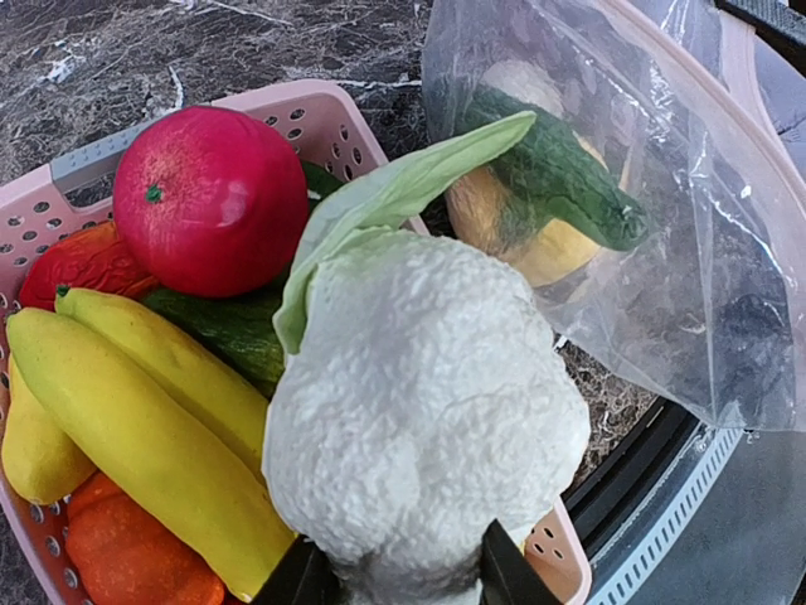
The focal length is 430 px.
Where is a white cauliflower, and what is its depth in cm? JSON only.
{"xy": [422, 403], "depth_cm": 7.0}
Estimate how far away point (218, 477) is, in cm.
12.2
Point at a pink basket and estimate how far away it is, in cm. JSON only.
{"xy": [334, 114], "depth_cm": 19.8}
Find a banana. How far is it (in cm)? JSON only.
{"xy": [139, 429], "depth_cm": 11.2}
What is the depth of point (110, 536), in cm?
11.8
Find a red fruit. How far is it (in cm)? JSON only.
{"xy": [208, 195], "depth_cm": 12.9}
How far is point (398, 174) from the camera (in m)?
0.084
